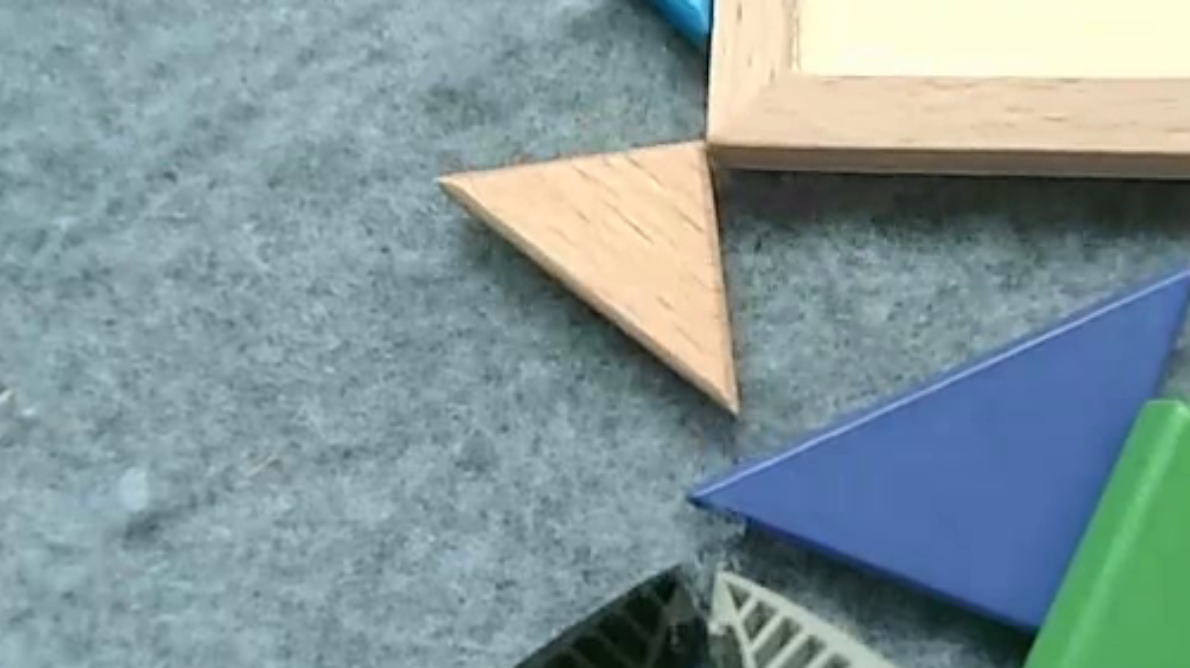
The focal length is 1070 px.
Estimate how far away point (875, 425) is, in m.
0.127
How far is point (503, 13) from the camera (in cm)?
14.5
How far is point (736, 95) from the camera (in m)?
0.132
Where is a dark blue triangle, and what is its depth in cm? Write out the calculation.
Location: (980, 460)
Edges: (939, 377), (1044, 610)
Size in the image = √((1044 - 939)² + (610 - 377)²) = 256 px
True size ≈ 3.0 cm
Distance from the camera = focal length × true size / size in the image = 1070 × 3.0 / 256 = 12.5 cm
